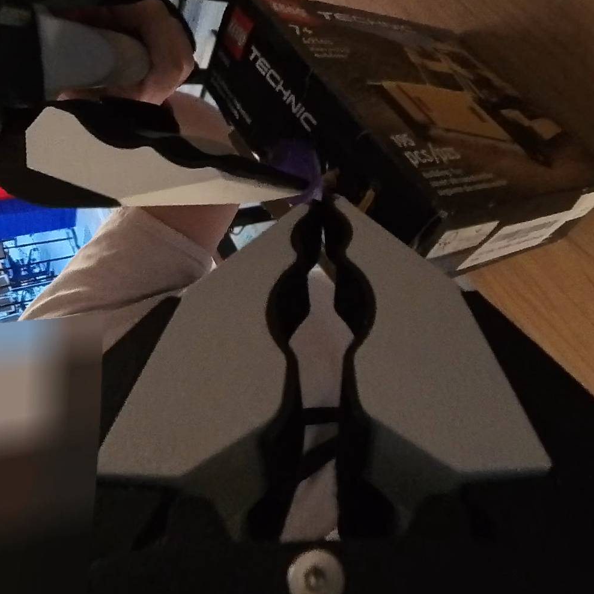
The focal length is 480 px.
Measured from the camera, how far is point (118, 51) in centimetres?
19.2

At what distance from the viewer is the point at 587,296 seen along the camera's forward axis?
0.235m

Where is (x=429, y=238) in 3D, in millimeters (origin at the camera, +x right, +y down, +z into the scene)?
(37, -17, 129)

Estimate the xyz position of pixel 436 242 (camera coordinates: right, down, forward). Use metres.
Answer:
(0.040, -0.016, 0.132)

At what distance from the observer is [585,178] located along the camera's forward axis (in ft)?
0.608

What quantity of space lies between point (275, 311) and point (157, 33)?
169mm

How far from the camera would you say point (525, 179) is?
0.517ft

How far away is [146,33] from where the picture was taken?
204 millimetres

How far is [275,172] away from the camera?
0.146m

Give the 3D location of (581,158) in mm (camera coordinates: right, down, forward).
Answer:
(125, -61, 198)

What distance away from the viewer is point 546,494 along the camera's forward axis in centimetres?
6.3

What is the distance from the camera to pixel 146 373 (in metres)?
0.083

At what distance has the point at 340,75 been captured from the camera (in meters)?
0.149
